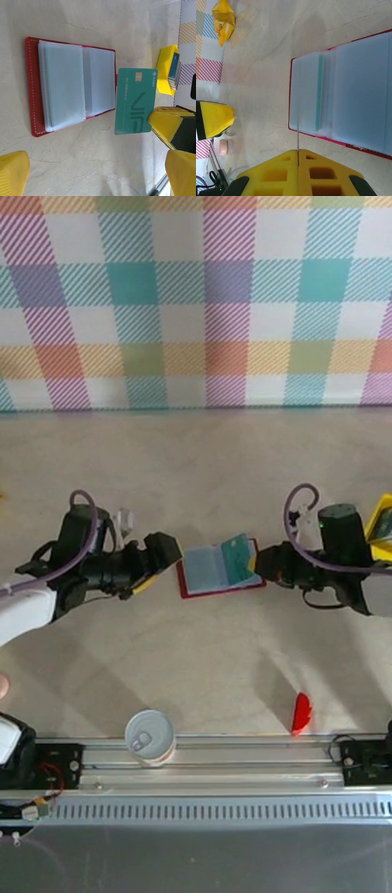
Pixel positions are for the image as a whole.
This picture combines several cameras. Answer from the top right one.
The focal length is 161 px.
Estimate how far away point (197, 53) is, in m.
0.631
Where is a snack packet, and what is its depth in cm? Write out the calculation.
Position in the image: (223, 20)
Edge pixels: (213, 24), (235, 21)
Size in the image = √((235 − 213)² + (24 − 21)²) = 22 px
True size ≈ 7.0 cm
Depth = focal length × true size ÷ size in the image = 161 × 7.0 ÷ 22 = 51.2 cm
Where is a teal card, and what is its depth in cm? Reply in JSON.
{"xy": [319, 94], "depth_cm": 17.9}
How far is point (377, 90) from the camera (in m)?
0.129
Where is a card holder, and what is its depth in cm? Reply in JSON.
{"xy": [363, 94], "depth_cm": 13.8}
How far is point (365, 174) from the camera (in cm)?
14.1
